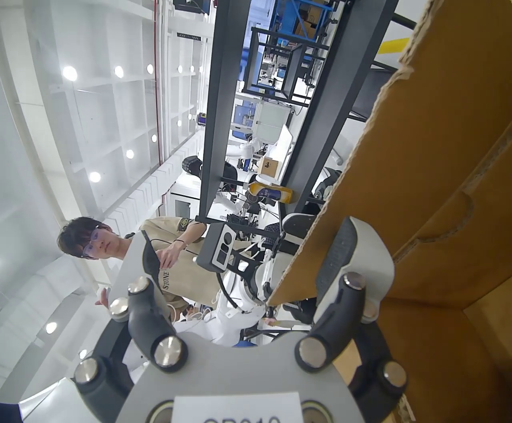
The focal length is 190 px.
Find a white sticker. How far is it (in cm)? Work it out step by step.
Pixel: (265, 407)
Endpoints: (173, 407), (301, 407)
Size in pixels = 301 − 173 = 128 px
Physical size ≈ 3.1 cm
Depth = focal length × physical size ÷ size in pixels = 190 × 3.1 ÷ 128 = 4.6 cm
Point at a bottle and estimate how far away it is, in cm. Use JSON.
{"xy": [281, 194], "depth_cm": 72.6}
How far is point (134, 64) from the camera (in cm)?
373.1
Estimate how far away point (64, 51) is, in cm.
244.5
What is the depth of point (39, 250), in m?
3.109
